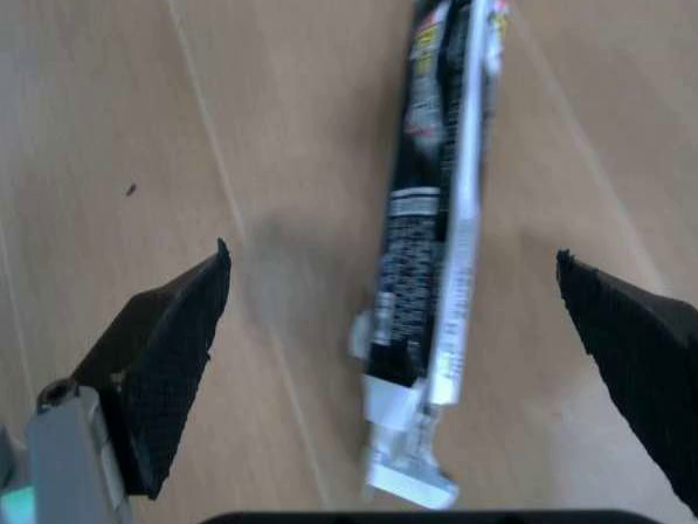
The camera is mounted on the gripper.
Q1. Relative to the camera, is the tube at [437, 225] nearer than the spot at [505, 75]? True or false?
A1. true

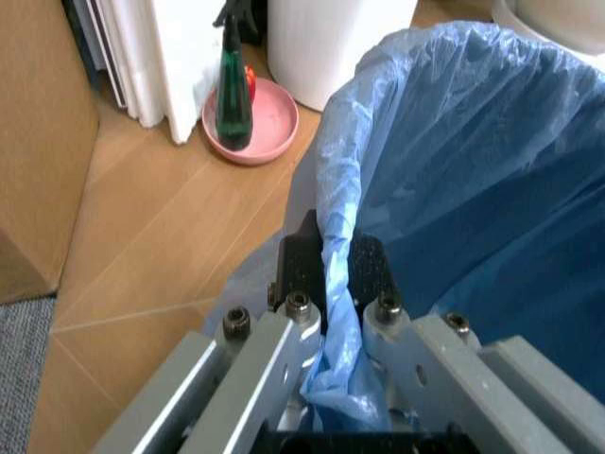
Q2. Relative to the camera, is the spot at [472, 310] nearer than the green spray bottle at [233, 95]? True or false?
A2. true

